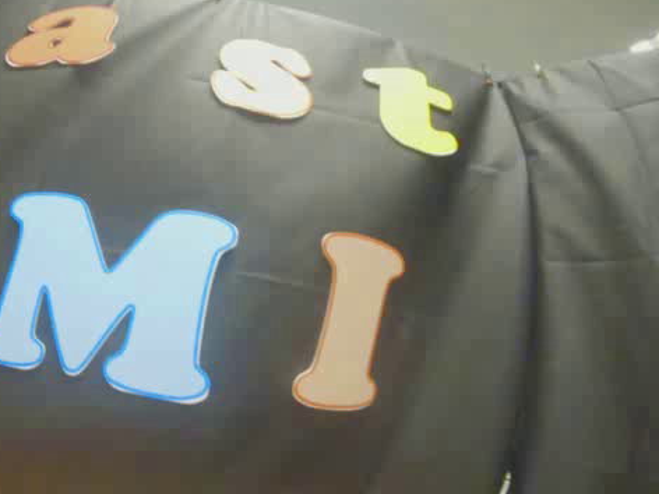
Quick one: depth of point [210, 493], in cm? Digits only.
55.2
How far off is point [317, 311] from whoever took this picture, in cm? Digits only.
68.5
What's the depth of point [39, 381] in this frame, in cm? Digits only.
47.7
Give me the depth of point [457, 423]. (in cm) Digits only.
72.4
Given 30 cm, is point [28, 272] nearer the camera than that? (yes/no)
No.
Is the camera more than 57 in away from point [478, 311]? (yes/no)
No.
